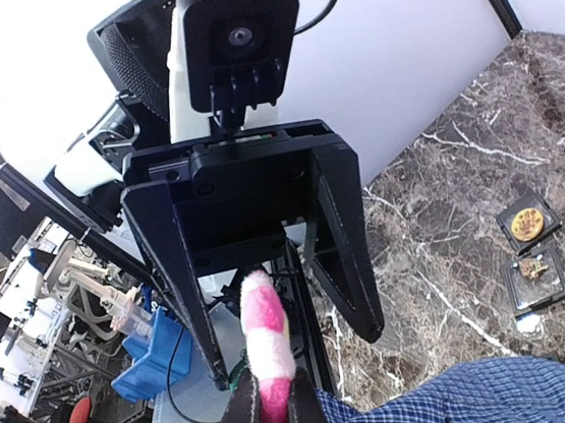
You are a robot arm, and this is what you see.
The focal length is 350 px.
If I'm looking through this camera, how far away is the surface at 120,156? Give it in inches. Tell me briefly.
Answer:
The range from the camera to the surface at 120,156 is 10.2 in.
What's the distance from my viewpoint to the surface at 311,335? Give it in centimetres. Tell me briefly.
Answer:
In camera coordinates, the surface at 311,335 has a depth of 54.4 cm.
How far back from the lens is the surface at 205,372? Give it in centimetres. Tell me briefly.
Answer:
Looking through the camera, the surface at 205,372 is about 68.8 cm away.
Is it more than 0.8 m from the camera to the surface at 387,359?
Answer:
No
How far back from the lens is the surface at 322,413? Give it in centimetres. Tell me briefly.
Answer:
Seen from the camera, the surface at 322,413 lies at a depth of 6.9 cm.
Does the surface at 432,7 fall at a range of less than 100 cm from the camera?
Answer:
Yes
